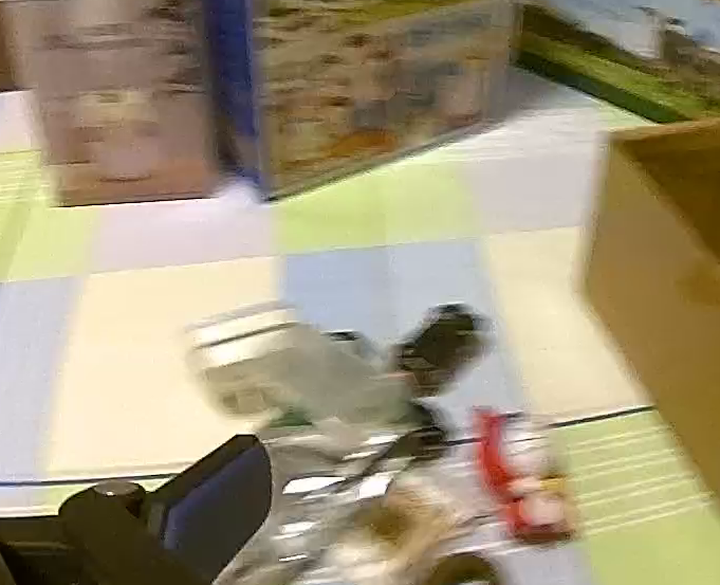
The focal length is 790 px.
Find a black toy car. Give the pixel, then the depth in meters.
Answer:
[445, 342], 0.469 meters

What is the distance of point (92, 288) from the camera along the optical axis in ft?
1.757

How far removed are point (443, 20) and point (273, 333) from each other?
285mm

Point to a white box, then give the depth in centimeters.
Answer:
[117,72], 52.0 centimeters

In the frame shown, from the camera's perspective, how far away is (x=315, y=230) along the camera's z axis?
0.575m

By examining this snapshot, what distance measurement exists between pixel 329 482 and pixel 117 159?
12.18 inches

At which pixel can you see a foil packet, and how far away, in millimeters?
(313,516), 386 millimeters

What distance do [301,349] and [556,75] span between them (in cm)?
43.9

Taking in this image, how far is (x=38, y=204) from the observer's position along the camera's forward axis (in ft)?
1.976

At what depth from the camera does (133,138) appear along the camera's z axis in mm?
560

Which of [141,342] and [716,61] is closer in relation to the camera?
[141,342]

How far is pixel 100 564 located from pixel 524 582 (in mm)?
331

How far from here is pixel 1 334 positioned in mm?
504

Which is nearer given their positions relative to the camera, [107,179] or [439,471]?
[439,471]

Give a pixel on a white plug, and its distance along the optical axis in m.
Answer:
(255, 352), 0.427 m

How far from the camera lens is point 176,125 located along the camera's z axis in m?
0.555

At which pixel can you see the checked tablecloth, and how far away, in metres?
(102,262), 0.553 metres

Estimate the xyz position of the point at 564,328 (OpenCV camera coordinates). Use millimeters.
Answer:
(132, 24, 501)

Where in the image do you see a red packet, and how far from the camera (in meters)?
(519, 485), 0.374 meters

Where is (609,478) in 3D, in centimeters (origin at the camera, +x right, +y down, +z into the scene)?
(13.6, 10.5, 41.6)

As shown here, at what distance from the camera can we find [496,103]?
2.134ft

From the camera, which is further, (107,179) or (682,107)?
(682,107)

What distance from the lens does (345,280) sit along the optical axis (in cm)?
53.8
